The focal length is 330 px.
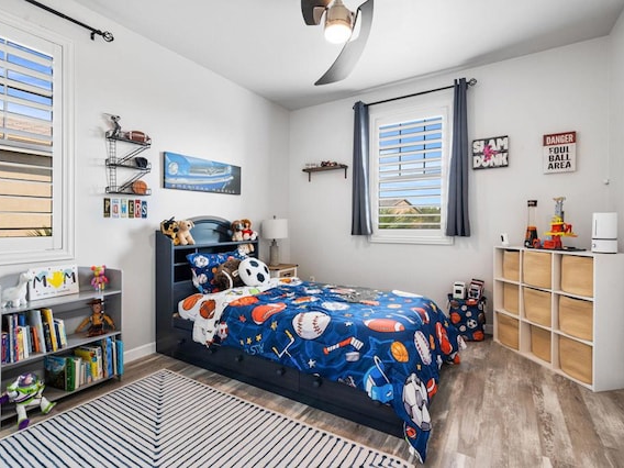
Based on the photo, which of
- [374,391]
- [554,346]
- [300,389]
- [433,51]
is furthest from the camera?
[433,51]

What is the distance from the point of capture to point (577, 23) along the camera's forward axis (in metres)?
2.86

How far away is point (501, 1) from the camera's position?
2.56m

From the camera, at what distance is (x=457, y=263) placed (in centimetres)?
383

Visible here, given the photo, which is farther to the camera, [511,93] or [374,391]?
[511,93]

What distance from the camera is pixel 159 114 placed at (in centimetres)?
326

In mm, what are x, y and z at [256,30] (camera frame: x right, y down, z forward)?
(-496, -1832, 2992)

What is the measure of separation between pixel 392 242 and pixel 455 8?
8.21ft

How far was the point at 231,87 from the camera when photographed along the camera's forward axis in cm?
407

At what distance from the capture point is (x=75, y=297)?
2.39 m

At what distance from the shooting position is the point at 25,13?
93.7 inches

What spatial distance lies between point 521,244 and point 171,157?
12.2 feet

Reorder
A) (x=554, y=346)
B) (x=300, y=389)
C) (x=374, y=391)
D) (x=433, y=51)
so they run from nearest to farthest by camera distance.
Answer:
1. (x=374, y=391)
2. (x=300, y=389)
3. (x=554, y=346)
4. (x=433, y=51)

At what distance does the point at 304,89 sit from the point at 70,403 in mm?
3945

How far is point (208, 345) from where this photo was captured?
8.90 ft

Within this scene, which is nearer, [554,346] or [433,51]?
[554,346]

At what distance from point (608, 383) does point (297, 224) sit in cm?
377

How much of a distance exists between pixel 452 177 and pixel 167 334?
338 centimetres

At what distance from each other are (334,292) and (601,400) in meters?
2.06

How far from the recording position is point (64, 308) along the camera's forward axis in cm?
255

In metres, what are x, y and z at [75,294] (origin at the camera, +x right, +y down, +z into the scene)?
(-1.75, 0.45, 2.48)

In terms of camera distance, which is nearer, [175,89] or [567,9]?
[567,9]

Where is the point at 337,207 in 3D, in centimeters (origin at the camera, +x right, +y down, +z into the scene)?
(37, -38, 467)
